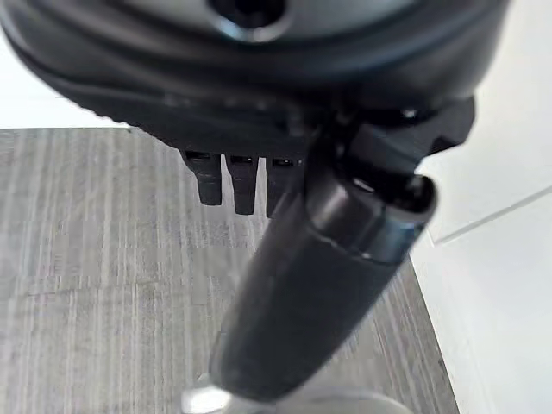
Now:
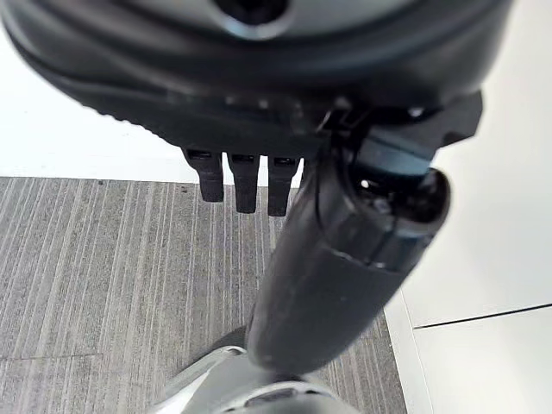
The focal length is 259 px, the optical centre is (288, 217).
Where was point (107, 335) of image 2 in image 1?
[166, 264]
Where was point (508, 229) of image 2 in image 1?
[525, 113]
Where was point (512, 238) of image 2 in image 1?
[529, 120]
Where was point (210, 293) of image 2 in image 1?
[249, 223]
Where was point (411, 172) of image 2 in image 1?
on the gripper
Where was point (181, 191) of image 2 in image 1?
hidden
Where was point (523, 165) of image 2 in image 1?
[537, 53]
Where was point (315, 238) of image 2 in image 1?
on the gripper
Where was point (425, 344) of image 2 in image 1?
[446, 240]
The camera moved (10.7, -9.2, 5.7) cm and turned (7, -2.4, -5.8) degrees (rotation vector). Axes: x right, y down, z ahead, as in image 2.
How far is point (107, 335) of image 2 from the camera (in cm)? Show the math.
In image 1: (166, 264)
Lens distortion: small
Without the rotation = (166, 264) rotated by (-7, 2.4, 5.8) degrees = (170, 284)
Shift in x = 170 - 107 = 63 px
Pixels from centre = 170 - 288 = -118 px
Depth = (focal length × move right - pixels from centre × move ahead) / shift = (259 × 10.7 - (-118) × 5.7) / 63 = (2771.3 - (-672.6)) / 63 = 3443.9 / 63 = 54.7 cm
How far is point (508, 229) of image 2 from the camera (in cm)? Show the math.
In image 1: (525, 113)
Lens distortion: small
Without the rotation = (525, 113) rotated by (-7, 2.4, 5.8) degrees = (545, 169)
Shift in y = 169 - 229 = -60 px
Pixels from centre = 169 - 217 = -48 px
Depth = (focal length × move down - pixels from centre × move ahead) / shift = (259 × (-9.2) - (-48) × 5.7) / (-60) = (-2382.8 - (-273.6)) / (-60) = -2109.2 / (-60) = 35.2 cm
